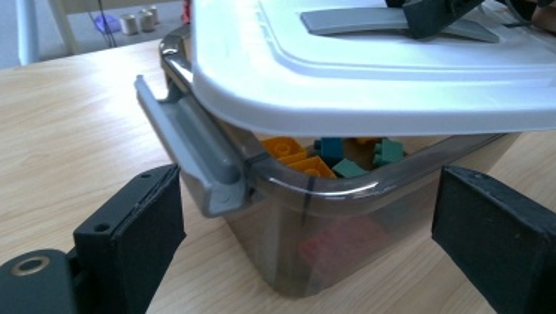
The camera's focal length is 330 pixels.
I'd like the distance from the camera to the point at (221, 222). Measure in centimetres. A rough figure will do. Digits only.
25
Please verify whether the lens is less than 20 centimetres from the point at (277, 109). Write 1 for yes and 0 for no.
1
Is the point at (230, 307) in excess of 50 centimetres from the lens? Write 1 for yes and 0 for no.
0
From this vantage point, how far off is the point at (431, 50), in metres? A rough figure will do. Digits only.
0.18
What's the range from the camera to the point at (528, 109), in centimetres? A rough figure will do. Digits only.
14
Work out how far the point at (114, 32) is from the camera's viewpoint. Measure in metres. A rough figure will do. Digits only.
2.05
